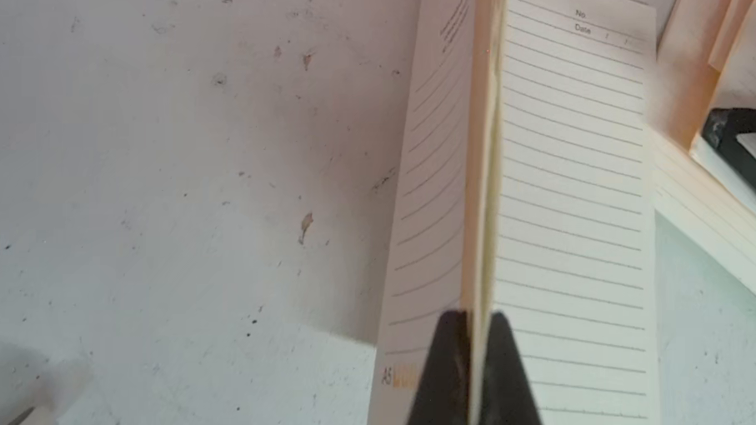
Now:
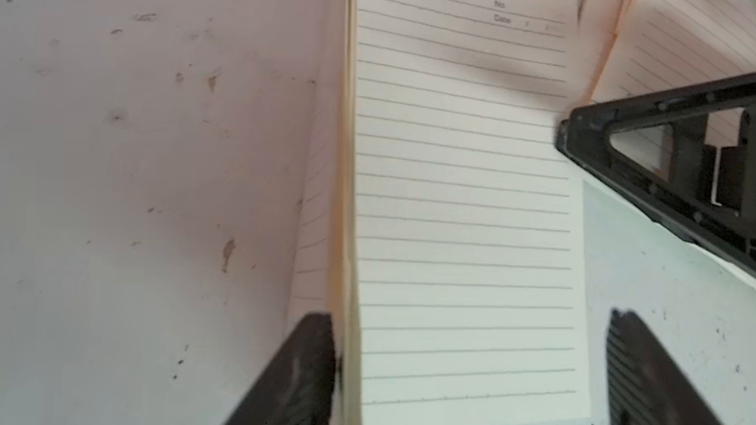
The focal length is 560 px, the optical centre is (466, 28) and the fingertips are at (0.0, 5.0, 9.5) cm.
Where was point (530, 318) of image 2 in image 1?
[607, 335]
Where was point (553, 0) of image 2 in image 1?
[633, 16]
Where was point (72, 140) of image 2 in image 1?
[177, 98]
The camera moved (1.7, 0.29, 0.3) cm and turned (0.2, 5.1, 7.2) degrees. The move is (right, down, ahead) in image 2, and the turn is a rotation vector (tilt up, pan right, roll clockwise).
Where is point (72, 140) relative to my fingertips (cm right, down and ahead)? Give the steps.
Same point in image 1: (177, 98)
Lens distortion: small
Corrected for the turn = (177, 98) rotated by (-0.2, -5.1, -7.2) degrees = (123, 144)
Shift in x = 123 - 72 = 51 px
Pixels from centre = 123 - 466 = -343 px
Depth = (focal length * move right - pixels from centre * move ahead) / shift = (560 * 1.7 - (-343) * 0.3) / 51 = (952 - (-102.9)) / 51 = 1054.9 / 51 = 20.7 cm
Right of the camera: about -14.6 cm
Down from the camera: about 3.9 cm
From the fingertips = (right, down, depth) - fingertips = (-14.6, 3.9, 20.7) - (0.0, 5.0, 9.5) = (-14.6, -1.1, 11.2) cm
If I closed now, would that point be between the fingertips? no
